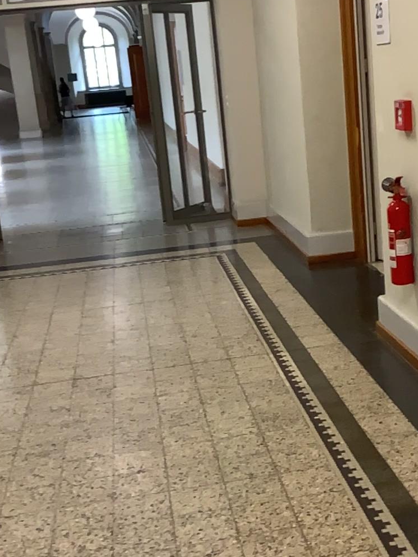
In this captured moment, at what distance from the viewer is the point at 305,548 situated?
108 inches

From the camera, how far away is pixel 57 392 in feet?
14.3

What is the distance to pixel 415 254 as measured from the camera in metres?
4.16

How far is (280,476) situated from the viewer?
3.26m

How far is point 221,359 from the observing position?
4.62 m

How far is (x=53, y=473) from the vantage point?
3.50 m

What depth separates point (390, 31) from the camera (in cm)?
415

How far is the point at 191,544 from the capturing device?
9.36 feet

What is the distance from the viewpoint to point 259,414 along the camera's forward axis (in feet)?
12.7
